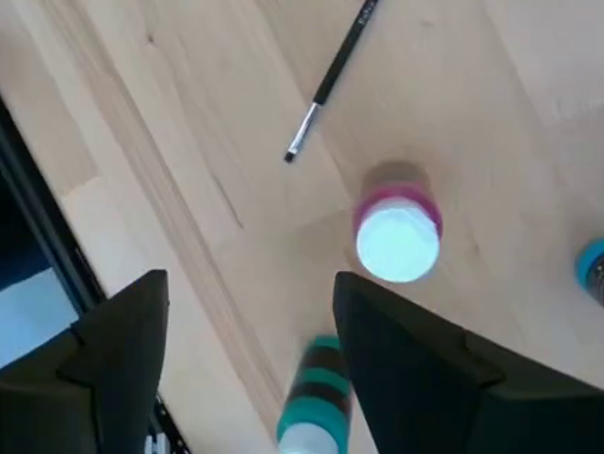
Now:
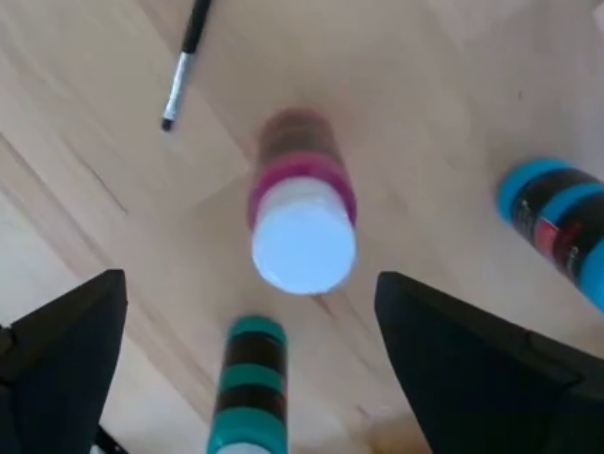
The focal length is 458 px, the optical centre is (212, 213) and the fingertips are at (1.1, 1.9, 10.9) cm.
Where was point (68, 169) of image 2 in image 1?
[201, 183]
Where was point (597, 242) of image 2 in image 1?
out of view
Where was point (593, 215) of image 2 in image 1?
out of view
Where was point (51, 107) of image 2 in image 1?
[200, 132]
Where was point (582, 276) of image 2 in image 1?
out of view
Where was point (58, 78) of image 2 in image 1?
[211, 110]
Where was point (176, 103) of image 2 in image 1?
[300, 141]
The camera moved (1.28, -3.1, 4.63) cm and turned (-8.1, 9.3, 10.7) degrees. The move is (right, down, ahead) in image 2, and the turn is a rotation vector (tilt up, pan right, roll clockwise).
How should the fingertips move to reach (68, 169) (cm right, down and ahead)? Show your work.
Same point in image 1: (201, 183)
Lens distortion: small
Corrected for the turn = (201, 183) rotated by (8.1, -9.3, -10.7) degrees = (113, 126)
Parallax in x = 113 − 68 = 45 px
Pixels from centre = 113 − 212 = -99 px
Depth = (focal length × move right − pixels from centre × move ahead) / parallax = (458 × 1.28 − (-99) × 4.63) / 45 = (586.24 − (-458.37)) / 45 = 1044.61 / 45 = 23.2 cm
Right of the camera = (x − centre x) × depth / focal length = (68 − 212) × 23.2 / 458 = -7.3 cm
Down from the camera = (y − centre y) × depth / focal length = (169 − 213) × 23.2 / 458 = -2.2 cm
From the fingertips = (right, down, depth) − fingertips = (-7.3, -2.2, 23.2) − (1.1, 1.9, 10.9) = (-8.4, -4.1, 12.3) cm
Between the fingers? no
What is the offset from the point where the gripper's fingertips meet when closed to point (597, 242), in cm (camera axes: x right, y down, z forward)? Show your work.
Same point in image 1: out of view, so can't triangulate
Depth ≈ 14.2 cm
Right of the camera ≈ 12.1 cm
Down from the camera ≈ 0.9 cm
From the fingertips = (right, down, depth) − fingertips = (12.1, 0.9, 14.2) − (1.1, 1.9, 10.9) = (11.0, -1.0, 3.3) cm
Between the fingers? no
